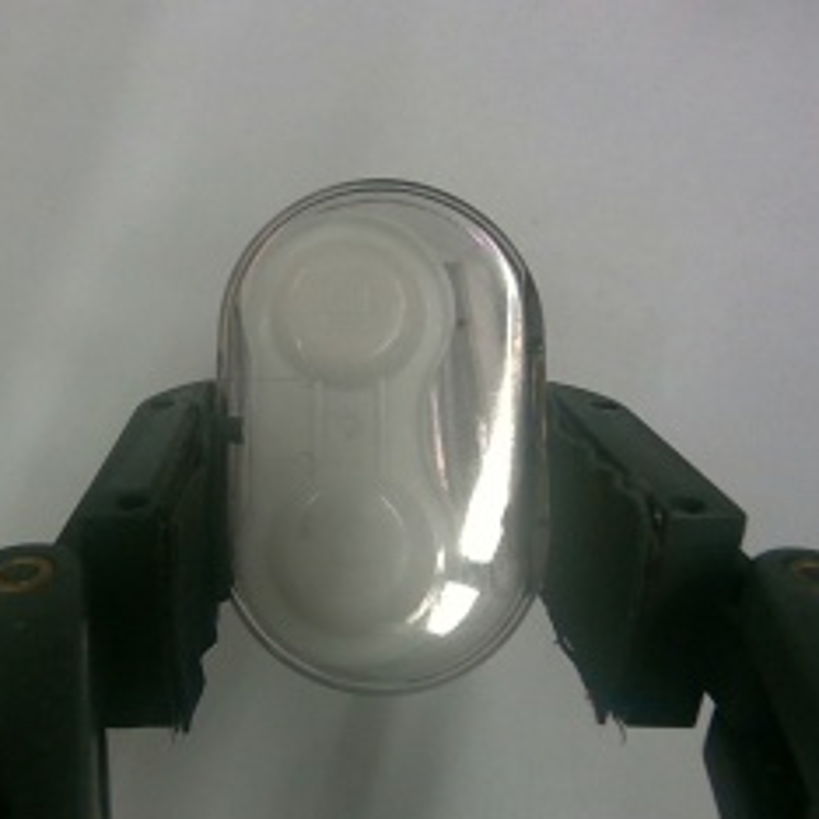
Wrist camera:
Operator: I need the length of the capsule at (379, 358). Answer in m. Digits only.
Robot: 0.055
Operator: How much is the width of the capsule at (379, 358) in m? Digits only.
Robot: 0.035
